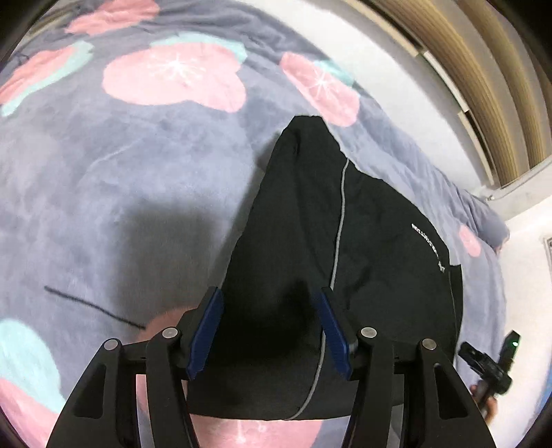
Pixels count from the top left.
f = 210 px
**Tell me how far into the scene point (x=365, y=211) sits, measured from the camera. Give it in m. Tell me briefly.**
In this image, the depth of point (x=365, y=211) is roughly 0.226 meters.

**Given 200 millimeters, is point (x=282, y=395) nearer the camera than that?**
yep

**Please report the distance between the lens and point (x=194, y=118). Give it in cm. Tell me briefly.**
Point (x=194, y=118) appears at a camera distance of 21.0 centimeters.

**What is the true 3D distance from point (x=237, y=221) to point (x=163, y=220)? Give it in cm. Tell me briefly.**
Measured point to point, point (x=237, y=221) and point (x=163, y=220) are 7.0 centimeters apart.

